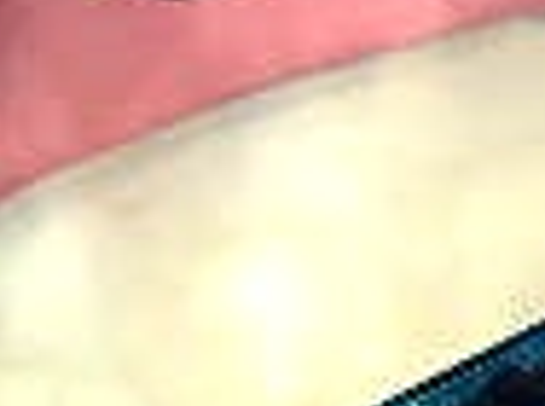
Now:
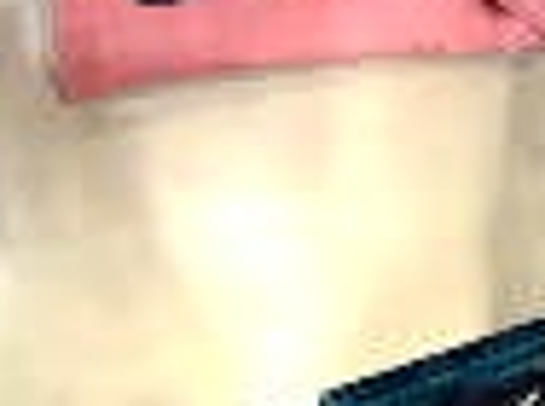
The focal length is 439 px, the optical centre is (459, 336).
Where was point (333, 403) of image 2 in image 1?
[385, 404]
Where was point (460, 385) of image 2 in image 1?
[517, 360]
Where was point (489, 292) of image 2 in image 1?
[537, 285]
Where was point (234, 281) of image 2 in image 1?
[272, 328]
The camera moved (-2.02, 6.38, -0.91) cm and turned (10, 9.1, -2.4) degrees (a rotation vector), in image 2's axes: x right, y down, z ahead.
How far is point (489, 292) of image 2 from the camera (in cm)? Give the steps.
Match in image 1: (537, 285)
Lens distortion: small
Without the rotation = (537, 285) rotated by (-10, -9.1, 2.4) degrees = (467, 364)
Parallax in y = 364 − 292 = 72 px
Pixels from centre = 364 − 336 = 28 px
Depth = (focal length × move down − pixels from centre × move ahead) ÷ parallax = (439 × 6.38 − 28 × (-0.91)) ÷ 72 = (2800.82 − (-25.48)) ÷ 72 = 2826.3 ÷ 72 = 39.3 cm
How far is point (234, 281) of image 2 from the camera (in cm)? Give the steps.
Match in image 1: (272, 328)
Lens distortion: too large to triangulate
Estimated depth ≈ 23.7 cm
